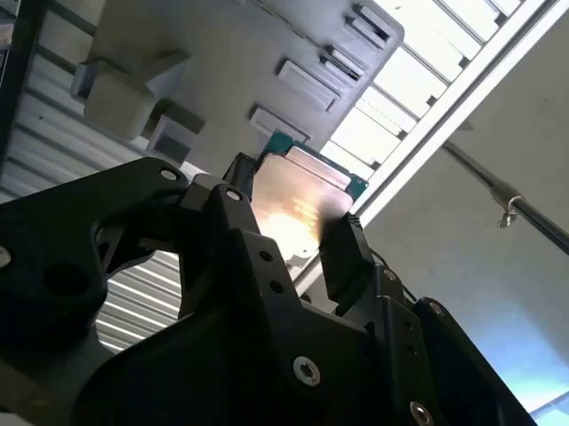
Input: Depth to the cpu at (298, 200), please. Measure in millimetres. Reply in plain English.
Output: In this image, the depth of the cpu at (298, 200) is roughly 143 millimetres.
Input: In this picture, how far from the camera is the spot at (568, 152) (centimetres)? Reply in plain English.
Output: The range from the camera to the spot at (568, 152) is 124.3 centimetres.
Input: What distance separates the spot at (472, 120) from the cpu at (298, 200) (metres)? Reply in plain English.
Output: The Euclidean distance from the spot at (472, 120) to the cpu at (298, 200) measures 1.249 metres.
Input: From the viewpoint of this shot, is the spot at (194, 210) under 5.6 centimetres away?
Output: No.
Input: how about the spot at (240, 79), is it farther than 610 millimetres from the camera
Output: No.
